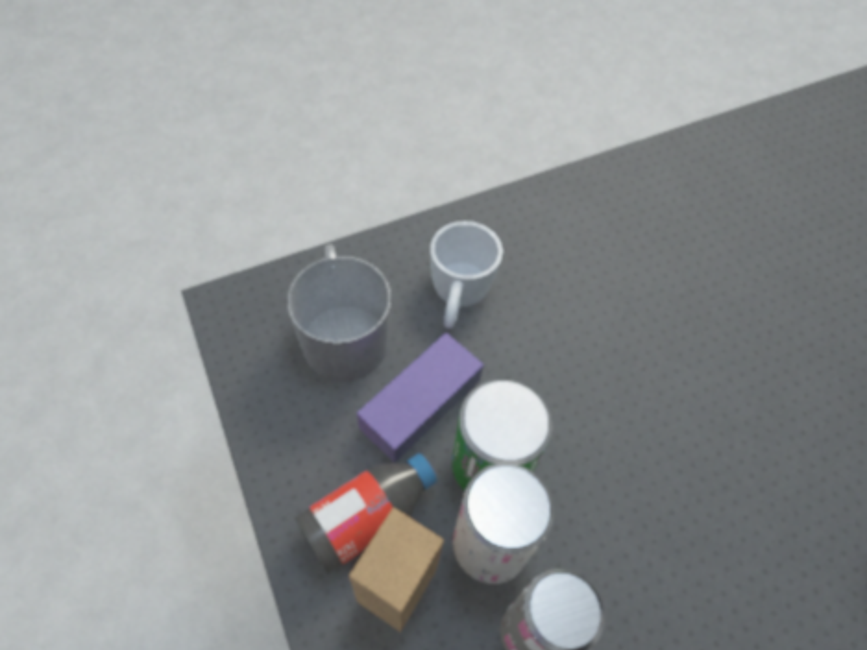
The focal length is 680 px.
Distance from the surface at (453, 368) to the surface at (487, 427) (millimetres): 117
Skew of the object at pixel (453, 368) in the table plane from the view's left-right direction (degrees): 47
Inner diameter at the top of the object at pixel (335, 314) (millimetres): 93
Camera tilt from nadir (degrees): 31
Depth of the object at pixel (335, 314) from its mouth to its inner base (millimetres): 84
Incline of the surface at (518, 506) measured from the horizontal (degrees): 0
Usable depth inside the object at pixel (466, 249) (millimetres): 61
